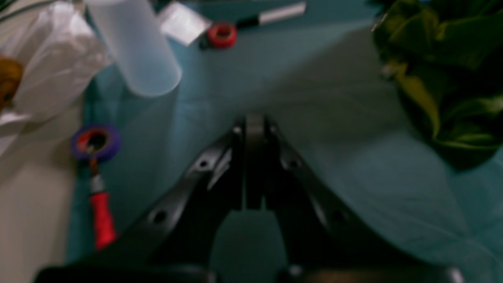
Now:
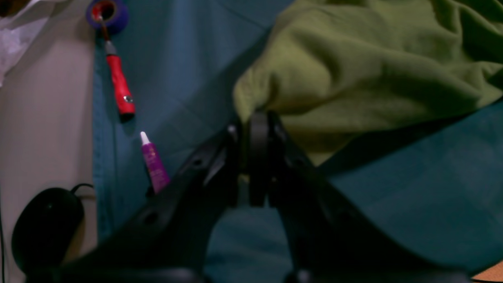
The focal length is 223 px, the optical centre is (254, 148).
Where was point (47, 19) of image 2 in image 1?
[15, 136]
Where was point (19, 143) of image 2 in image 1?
out of view
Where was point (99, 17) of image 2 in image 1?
[87, 148]
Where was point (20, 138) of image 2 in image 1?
out of view
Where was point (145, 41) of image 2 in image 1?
[137, 172]
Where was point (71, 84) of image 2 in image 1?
[38, 222]
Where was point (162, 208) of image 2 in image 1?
on the gripper
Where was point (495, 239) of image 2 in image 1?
out of view
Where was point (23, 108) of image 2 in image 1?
out of view
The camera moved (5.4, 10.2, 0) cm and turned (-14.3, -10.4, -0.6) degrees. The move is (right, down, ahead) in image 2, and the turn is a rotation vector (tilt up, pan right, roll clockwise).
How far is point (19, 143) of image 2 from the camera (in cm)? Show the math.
Same point in image 1: out of view, so can't triangulate
Estimated depth ~ 29.8 cm
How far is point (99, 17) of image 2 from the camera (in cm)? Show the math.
Same point in image 1: (87, 148)
Lens distortion: small
Without the rotation = (87, 148) rotated by (14.3, 10.4, 0.6) degrees = (140, 93)
Shift in y = 93 - 17 = 76 px
Pixels from centre = 93 - 148 = -55 px
Depth = (focal length * move down - pixels from centre * move ahead) / shift = (223 * 10.2 - (-55) * 0) / 76 = (2274.6 - 0) / 76 = 2274.6 / 76 = 29.9 cm
